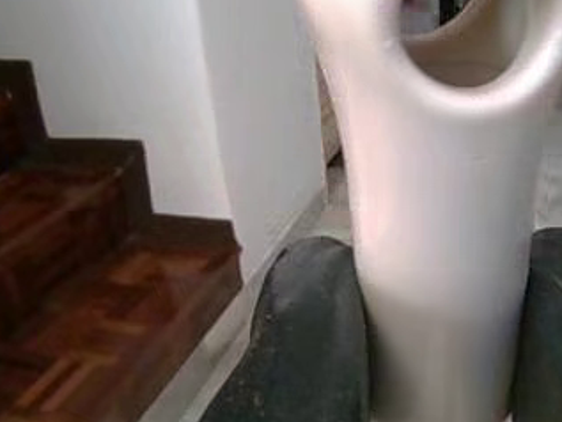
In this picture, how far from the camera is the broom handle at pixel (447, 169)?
6.8 cm.
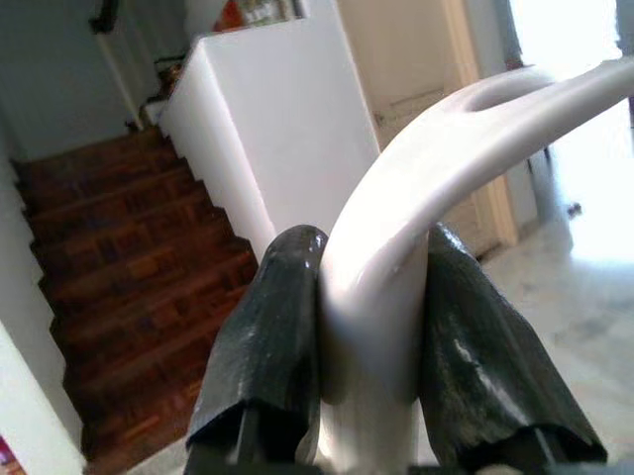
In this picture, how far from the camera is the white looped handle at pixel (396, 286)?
6.1 cm.
